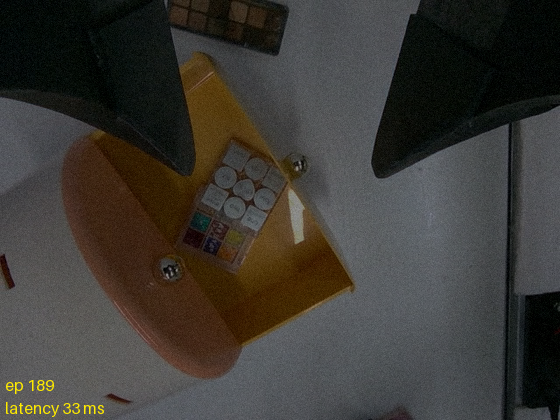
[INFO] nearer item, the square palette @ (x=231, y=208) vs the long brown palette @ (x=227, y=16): the square palette
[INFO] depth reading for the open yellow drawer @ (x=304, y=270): 14 inches
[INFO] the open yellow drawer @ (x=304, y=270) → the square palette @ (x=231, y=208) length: 4 inches
